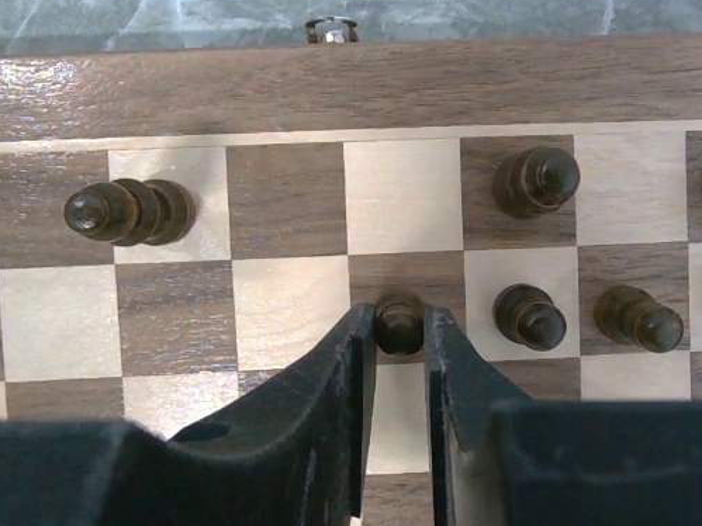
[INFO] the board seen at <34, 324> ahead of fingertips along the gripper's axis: 0.005 m
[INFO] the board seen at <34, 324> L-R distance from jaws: left 0.097 m
